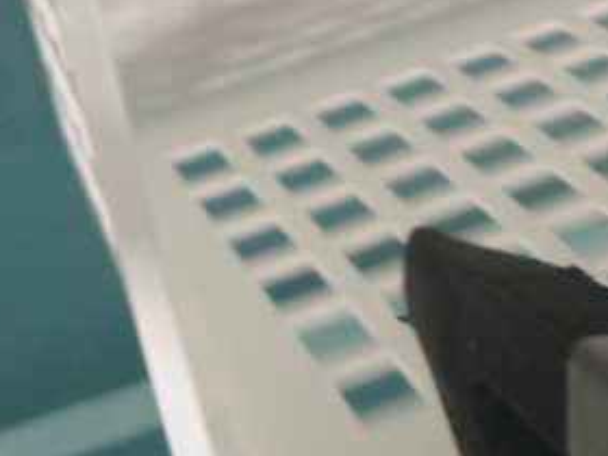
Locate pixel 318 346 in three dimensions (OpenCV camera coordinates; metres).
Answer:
(0.002, 0.019, 0.227)

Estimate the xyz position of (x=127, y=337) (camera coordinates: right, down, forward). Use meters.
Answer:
(-0.040, 0.025, 0.313)

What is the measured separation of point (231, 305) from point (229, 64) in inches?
3.00

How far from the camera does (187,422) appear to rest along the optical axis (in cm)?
17.9

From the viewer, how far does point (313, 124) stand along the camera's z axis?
28.4 centimetres

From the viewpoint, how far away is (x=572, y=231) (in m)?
0.241

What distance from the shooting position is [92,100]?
15.8 centimetres

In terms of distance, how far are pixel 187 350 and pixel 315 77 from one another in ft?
0.299

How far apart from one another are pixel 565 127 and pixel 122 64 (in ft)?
0.297

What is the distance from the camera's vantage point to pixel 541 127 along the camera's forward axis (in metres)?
0.269

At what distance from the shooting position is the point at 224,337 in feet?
0.746

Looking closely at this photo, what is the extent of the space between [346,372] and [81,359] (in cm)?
10.9

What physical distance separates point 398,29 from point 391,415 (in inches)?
4.82

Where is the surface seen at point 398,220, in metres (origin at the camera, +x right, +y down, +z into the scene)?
(0.017, -0.001, 0.250)

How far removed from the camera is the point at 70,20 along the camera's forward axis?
154mm

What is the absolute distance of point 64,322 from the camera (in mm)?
305

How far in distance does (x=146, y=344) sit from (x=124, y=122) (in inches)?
1.21

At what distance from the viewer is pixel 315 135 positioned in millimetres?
281
